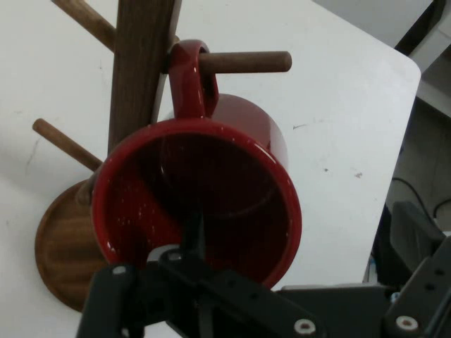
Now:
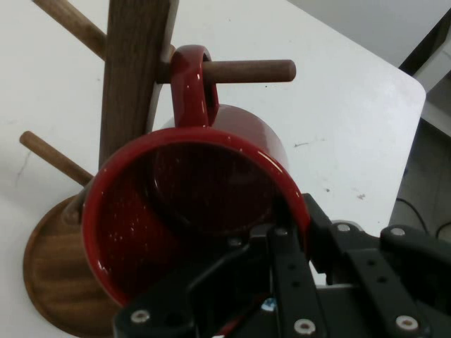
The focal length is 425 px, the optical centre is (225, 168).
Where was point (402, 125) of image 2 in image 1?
[398, 105]
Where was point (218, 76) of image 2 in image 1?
[217, 66]
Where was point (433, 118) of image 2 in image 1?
[429, 97]
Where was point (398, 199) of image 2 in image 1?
[394, 179]
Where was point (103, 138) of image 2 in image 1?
[113, 125]
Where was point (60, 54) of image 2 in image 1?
[61, 43]
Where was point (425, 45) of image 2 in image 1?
[421, 24]
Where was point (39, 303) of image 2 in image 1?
[53, 283]
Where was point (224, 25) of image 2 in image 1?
[221, 10]
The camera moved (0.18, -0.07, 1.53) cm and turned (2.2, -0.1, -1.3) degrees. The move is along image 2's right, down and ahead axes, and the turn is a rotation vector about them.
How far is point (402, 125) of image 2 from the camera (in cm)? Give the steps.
Match in image 1: (398, 105)
Lens distortion: small
Corrected for the turn = (398, 105) rotated by (-2.2, 0.1, 1.3) degrees = (399, 125)
Disparity in x = 399 - 402 = -3 px, too small to triangulate
Depth by eye ~ 65.3 cm
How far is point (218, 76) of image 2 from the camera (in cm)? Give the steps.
Match in image 1: (217, 66)
Lens distortion: small
Corrected for the turn = (217, 66) rotated by (-2.2, 0.1, 1.3) degrees = (220, 83)
Disparity in y = 83 - 76 = 7 px, too small to triangulate
Depth by eye ~ 17.3 cm
